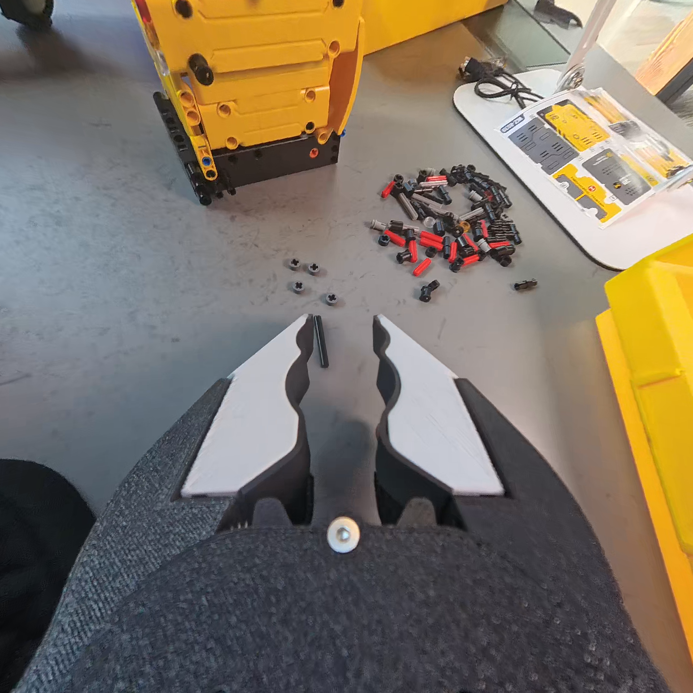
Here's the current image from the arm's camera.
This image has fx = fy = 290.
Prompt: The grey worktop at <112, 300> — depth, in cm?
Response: It's 15.8 centimetres away.

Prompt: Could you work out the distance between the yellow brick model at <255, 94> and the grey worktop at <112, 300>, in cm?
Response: Roughly 13.2 centimetres in a straight line.

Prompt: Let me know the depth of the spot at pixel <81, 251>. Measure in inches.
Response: Looks like 6.5 inches.

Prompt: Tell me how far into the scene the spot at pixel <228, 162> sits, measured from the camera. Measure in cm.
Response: The depth is 18.1 centimetres.

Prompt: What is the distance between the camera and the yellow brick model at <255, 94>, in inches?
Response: I'd say 5.9 inches.

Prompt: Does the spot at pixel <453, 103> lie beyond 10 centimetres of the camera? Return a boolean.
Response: True

